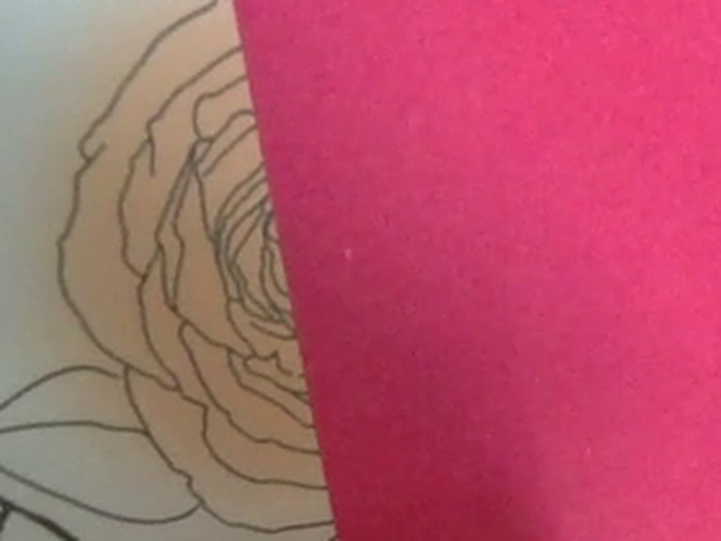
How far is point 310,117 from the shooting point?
73 mm

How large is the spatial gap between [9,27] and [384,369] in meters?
0.033

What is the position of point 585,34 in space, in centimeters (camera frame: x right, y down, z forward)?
(1.7, -1.8, 7.5)

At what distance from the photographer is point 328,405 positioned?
77mm

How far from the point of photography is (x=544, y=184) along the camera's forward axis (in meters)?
0.077

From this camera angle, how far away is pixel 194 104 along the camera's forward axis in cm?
7.1

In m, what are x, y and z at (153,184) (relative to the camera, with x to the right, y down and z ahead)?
(-0.013, -0.006, 0.071)

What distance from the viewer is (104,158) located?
0.069 m

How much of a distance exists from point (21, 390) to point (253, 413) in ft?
0.051

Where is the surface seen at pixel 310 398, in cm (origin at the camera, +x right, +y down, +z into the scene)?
(-0.4, 1.0, 7.7)

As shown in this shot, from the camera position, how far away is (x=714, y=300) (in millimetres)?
82

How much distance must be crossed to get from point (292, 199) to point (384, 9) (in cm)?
1.5

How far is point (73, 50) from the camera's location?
0.068 meters

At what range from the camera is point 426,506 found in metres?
0.080

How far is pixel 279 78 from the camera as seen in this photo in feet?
0.236

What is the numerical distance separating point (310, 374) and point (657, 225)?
0.098 ft

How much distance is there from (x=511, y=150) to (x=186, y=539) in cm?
3.7
